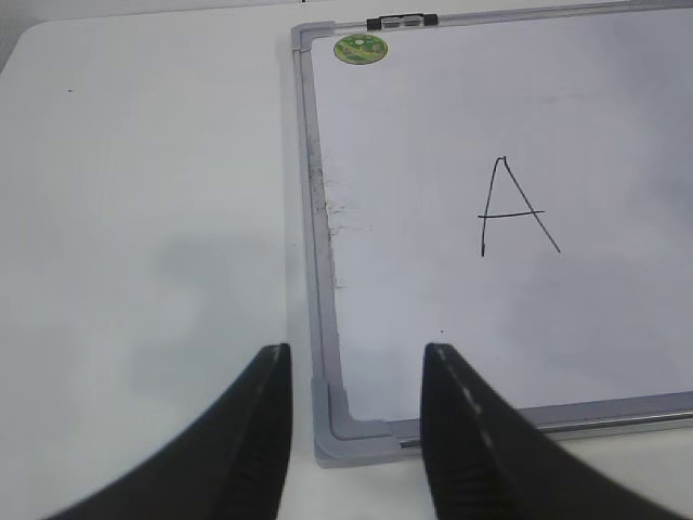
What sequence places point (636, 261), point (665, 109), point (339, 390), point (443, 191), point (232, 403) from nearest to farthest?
1. point (232, 403)
2. point (339, 390)
3. point (636, 261)
4. point (443, 191)
5. point (665, 109)

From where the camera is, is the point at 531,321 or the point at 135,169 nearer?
the point at 531,321

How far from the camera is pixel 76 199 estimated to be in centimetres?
42.0

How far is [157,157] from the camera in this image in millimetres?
448

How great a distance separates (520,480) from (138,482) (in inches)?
1.92

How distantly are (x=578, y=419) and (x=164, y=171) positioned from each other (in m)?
0.348

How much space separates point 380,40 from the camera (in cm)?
54.7

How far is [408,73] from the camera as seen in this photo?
51.1cm

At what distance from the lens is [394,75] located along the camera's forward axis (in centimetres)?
50.9

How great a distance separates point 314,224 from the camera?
39.5 centimetres

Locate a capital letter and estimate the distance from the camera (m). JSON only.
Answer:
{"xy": [519, 207], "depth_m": 0.398}

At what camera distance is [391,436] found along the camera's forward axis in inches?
11.47

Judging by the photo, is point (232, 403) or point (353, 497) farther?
point (353, 497)

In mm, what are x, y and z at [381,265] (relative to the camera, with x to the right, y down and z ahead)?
(24, 17, 367)

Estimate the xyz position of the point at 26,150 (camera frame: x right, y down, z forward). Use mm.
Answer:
(-273, -78, 458)

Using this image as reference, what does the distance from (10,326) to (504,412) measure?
35.8 cm

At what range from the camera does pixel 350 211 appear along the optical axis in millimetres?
400

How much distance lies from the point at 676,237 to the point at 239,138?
1.130 feet
